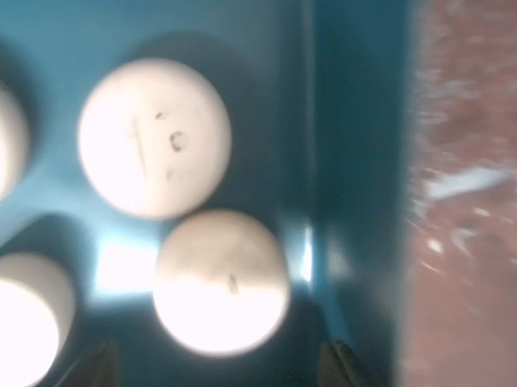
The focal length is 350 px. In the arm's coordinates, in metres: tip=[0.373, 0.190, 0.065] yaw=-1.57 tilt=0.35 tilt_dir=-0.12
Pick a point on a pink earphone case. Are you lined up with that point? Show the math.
Pink earphone case: pixel (221, 282)
Going straight down, the gripper lands at: (214, 308)
Offset right in the picture ~ 0.002 m
Offset up in the picture ~ 0.009 m
Picture right, in the arm's axes = (cos(yaw), sin(yaw)) = (cos(-1.57), sin(-1.57)) = (0.001, -1.000)
Picture up, in the arm's axes = (-sin(yaw), cos(yaw)) = (1.000, 0.001)
Move = offset right * picture right + offset up * picture up = 0.002 * (0.001, -1.000) + 0.009 * (1.000, 0.001) = (0.009, -0.002) m
New position = tip + move = (0.373, 0.190) + (0.009, -0.002) = (0.382, 0.188) m
Distance to move = sqrt(0.009**2 + (-0.002)**2) = 0.009 m
Lined up (within 0.02 m)? 0.009 < 0.02, so yes
